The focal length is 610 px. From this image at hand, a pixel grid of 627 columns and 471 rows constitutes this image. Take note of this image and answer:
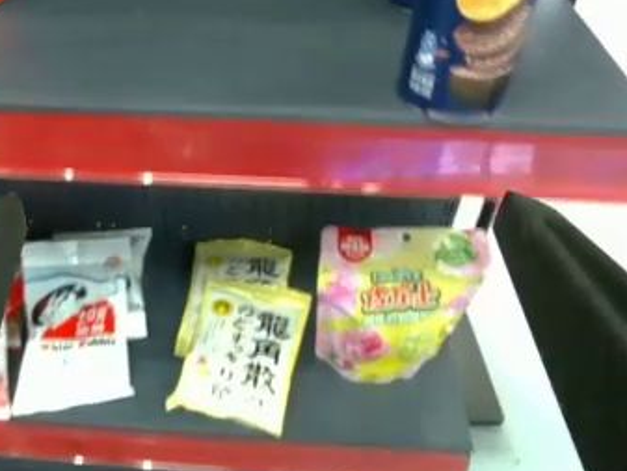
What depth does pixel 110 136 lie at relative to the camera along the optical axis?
1.139 feet

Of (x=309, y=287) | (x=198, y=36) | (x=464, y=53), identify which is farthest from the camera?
(x=309, y=287)

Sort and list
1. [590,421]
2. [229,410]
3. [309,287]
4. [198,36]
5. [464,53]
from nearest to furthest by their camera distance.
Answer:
1. [590,421]
2. [464,53]
3. [198,36]
4. [229,410]
5. [309,287]

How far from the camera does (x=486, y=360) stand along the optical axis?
4.414ft

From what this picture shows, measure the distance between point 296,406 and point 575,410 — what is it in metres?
0.603

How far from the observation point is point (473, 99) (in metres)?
0.353

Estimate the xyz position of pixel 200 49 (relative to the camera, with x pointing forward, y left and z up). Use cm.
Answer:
(41.0, 7.7, 12.7)

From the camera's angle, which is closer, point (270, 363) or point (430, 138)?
point (430, 138)

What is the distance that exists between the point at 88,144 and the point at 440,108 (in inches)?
7.98

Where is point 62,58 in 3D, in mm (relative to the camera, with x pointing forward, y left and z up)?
(391, 168, 119)

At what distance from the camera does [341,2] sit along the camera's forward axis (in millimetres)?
484

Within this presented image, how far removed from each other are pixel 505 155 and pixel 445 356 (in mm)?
446

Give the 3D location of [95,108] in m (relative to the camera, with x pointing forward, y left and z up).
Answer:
(0.344, 0.127, 0.075)

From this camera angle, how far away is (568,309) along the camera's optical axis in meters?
0.109

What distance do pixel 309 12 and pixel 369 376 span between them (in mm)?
423

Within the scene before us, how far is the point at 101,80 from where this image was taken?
1.216ft

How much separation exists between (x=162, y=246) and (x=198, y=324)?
15.6 cm

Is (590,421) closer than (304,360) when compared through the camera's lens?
Yes

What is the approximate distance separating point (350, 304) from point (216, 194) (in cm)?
24.7

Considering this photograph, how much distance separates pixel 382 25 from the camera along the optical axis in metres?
0.455

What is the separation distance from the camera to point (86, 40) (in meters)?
0.415

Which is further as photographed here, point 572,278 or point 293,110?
point 293,110

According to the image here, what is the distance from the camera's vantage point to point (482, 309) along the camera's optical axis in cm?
143.4
